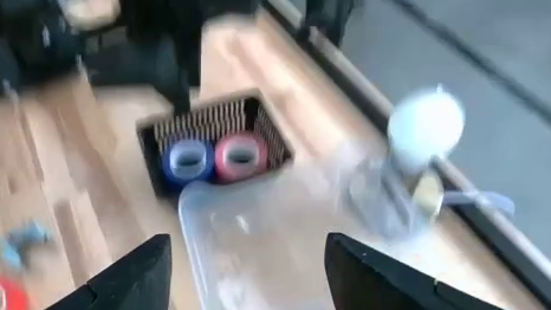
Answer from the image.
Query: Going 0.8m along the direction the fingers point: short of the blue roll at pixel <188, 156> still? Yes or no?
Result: no
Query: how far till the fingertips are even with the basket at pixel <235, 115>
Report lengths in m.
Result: roughly 0.384m
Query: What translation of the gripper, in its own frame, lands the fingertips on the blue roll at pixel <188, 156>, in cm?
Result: 4.8cm to the left, 7.8cm down and 34.4cm forward
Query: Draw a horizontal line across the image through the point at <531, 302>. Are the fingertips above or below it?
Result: above
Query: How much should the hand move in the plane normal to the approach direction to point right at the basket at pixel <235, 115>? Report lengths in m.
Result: 0.010m to the right and 0.037m down
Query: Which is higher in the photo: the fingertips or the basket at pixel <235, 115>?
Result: the basket at pixel <235, 115>
